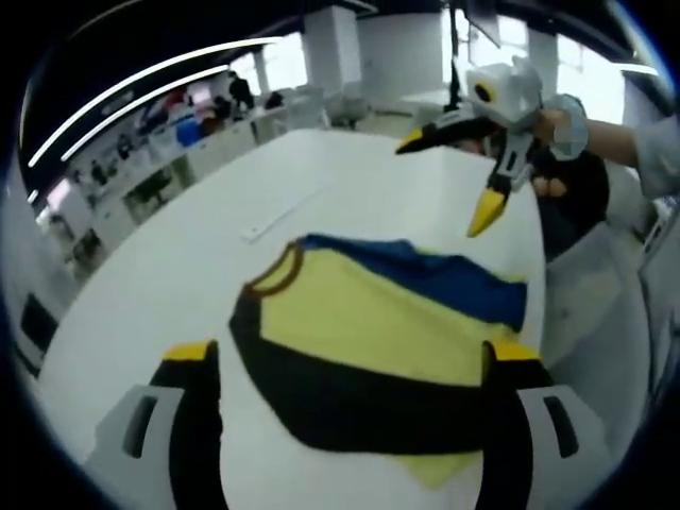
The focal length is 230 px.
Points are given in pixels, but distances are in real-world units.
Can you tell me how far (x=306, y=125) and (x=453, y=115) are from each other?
2.289 m

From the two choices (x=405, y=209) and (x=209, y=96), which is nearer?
(x=405, y=209)

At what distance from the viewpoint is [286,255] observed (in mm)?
414

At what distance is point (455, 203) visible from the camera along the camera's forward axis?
0.493m

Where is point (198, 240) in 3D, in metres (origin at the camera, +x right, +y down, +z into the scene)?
(-0.386, -0.022, 0.488)

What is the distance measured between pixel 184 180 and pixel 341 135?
86.20 inches

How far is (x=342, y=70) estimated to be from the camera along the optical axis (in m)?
3.195

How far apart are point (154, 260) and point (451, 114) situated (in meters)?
0.730

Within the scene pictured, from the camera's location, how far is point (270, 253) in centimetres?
42.8

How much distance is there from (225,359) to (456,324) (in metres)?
0.342

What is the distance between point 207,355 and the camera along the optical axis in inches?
3.02

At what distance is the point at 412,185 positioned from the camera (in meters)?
0.565

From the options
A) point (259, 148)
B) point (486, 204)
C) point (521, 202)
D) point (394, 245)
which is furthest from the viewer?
point (259, 148)

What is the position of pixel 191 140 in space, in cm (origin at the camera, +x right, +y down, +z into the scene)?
(-158.1, -109.4, 167.7)

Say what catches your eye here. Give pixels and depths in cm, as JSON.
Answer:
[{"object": "folded garment", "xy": [372, 340], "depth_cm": 28.5}, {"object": "large white table", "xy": [214, 211], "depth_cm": 57.8}, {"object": "brown ribbed collar", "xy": [274, 274], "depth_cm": 38.2}]

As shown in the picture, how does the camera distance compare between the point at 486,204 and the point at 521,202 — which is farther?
the point at 521,202

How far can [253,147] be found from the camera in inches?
85.77

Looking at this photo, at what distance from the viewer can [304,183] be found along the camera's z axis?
2.054 feet
